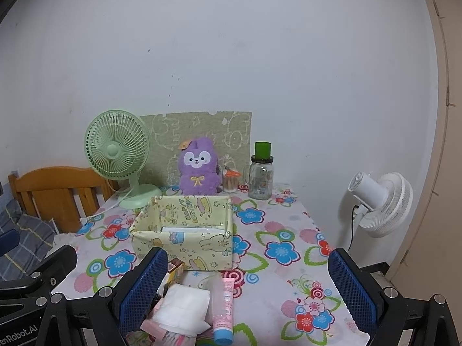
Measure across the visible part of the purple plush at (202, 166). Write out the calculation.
True size ≈ 13.4 cm
Edges: (178, 168), (217, 165)
Apparent size = sqrt((217 - 178)^2 + (168 - 165)^2) = 39 px
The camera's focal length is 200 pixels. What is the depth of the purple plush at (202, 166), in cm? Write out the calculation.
Distance = focal length * true size / apparent size = 200 * 13.4 / 39 = 68.7 cm
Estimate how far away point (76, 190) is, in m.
0.70
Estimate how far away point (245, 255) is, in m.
0.43
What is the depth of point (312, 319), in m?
0.28
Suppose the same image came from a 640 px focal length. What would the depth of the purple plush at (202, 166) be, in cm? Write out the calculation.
Distance = focal length * true size / apparent size = 640 * 13.4 / 39 = 219.9 cm
